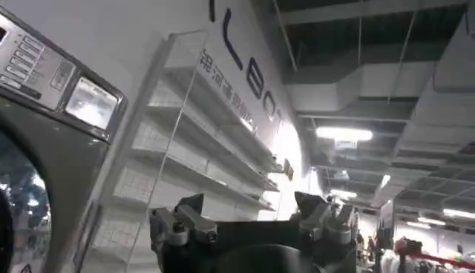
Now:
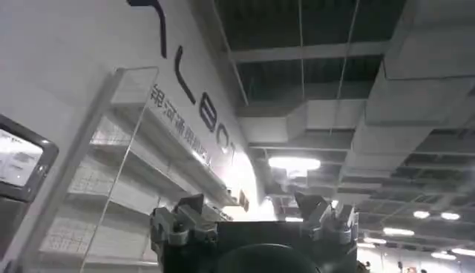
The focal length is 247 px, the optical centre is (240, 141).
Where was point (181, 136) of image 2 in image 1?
[229, 102]
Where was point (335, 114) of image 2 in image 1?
[396, 80]
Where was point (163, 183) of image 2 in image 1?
[212, 146]
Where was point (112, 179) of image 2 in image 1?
[167, 138]
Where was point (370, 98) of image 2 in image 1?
[442, 59]
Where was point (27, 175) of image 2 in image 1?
[107, 121]
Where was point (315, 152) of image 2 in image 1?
[368, 122]
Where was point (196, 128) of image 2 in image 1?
[243, 95]
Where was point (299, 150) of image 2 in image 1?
[350, 120]
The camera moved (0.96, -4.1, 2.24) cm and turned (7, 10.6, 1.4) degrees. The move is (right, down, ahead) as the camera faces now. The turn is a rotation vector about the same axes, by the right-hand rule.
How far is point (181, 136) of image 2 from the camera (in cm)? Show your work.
In image 1: (229, 102)
Lens distortion: small
Without the rotation = (229, 102) rotated by (-7, -10.6, -1.4) degrees = (182, 133)
Parallax in y = 133 − 136 = -3 px, too small to triangulate
Estimated depth ≈ 295.8 cm
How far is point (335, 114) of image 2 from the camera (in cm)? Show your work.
In image 1: (396, 80)
Lens distortion: small
Without the rotation = (396, 80) rotated by (-7, -10.6, -1.4) degrees = (335, 112)
Parallax in y = 112 − 114 = -2 px, too small to triangulate
Estimated depth ≈ 540.8 cm
